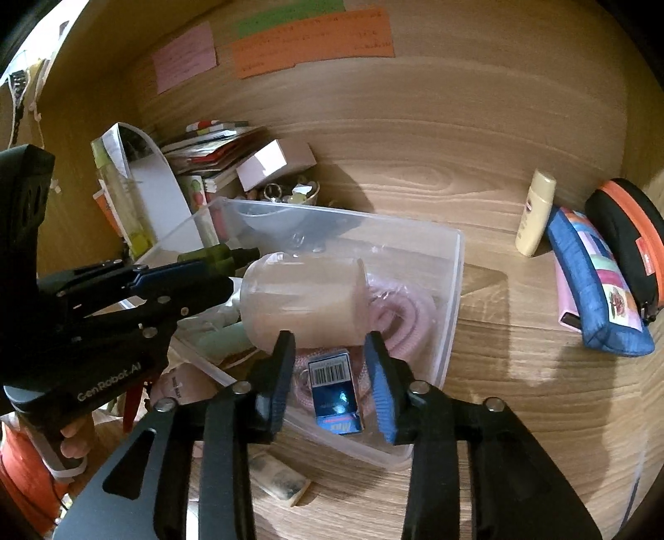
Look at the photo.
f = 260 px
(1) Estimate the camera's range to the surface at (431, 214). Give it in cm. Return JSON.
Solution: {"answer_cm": 30.9}
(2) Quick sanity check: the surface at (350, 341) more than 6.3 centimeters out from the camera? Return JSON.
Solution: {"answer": true}
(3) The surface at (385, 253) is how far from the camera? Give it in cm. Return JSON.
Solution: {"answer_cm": 21.2}
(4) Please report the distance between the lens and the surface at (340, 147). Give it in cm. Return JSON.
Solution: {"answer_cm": 29.4}
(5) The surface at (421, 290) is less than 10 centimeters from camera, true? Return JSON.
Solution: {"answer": false}
